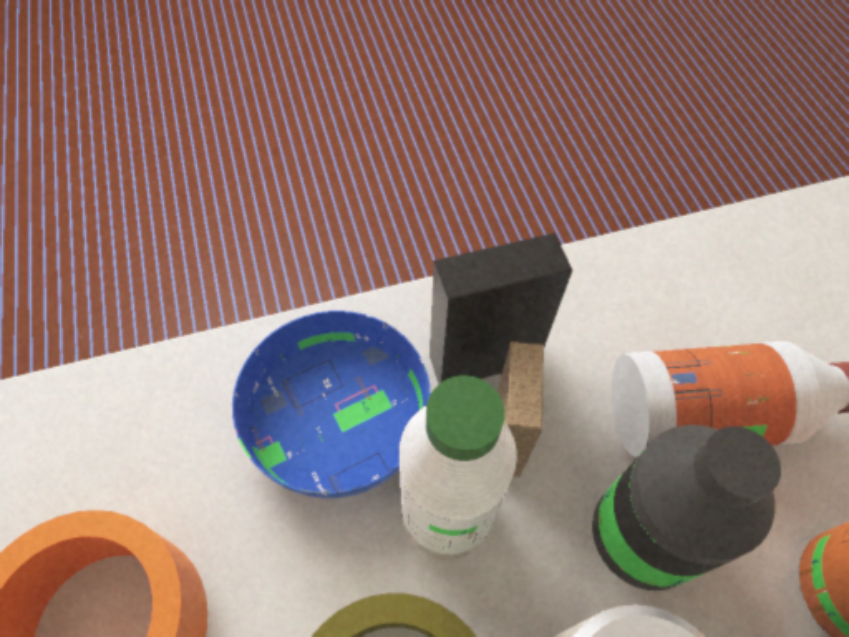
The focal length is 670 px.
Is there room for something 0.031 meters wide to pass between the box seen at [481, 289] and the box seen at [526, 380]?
No.
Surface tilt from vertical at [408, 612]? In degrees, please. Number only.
90
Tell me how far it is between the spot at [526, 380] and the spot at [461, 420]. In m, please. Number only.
0.096
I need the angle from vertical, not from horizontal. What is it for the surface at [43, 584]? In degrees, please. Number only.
0
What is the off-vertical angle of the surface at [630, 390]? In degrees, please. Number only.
0
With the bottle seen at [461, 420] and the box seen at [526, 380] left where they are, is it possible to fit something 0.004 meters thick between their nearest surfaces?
Yes.
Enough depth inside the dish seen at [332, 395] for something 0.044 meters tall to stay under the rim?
No.
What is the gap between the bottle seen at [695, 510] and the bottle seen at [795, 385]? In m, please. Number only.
0.006
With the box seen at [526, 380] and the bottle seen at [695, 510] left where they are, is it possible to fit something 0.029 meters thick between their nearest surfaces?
Yes.
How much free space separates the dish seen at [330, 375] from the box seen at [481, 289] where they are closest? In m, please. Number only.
0.009
